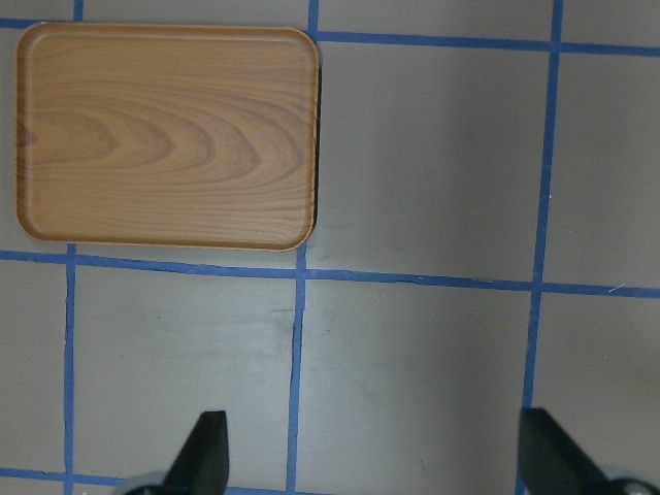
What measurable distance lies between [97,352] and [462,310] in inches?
15.27

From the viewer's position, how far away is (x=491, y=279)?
490 mm

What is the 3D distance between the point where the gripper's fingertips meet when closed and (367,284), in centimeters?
33.5

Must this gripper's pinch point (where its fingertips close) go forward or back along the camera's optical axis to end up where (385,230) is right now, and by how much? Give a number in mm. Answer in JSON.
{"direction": "forward", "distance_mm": 330}

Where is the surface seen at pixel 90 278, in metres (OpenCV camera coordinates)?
(-0.258, 0.034, 0.503)

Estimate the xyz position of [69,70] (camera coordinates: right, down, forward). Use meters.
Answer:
(-0.271, -0.180, 0.487)

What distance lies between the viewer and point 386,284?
494 mm

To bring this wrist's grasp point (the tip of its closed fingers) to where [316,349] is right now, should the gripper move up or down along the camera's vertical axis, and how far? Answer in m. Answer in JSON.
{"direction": "down", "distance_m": 0.049}

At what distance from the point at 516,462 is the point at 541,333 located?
0.459ft

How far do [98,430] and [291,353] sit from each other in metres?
0.227

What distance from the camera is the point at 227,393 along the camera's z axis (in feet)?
1.661

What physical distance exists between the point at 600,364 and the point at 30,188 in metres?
0.620

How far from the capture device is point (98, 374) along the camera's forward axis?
50.9 cm

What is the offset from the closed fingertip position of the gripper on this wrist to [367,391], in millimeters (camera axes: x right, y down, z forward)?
(23, 94, 341)

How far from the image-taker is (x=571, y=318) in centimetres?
49.0

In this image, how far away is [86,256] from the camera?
1.644ft

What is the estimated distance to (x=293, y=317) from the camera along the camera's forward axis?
0.499 m

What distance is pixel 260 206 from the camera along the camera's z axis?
0.490 metres

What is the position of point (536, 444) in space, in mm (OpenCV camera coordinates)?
(57, 56, 133)

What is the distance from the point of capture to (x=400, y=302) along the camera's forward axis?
1.623 feet

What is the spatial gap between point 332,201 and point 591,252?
26.9cm

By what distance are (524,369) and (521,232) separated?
0.143 metres
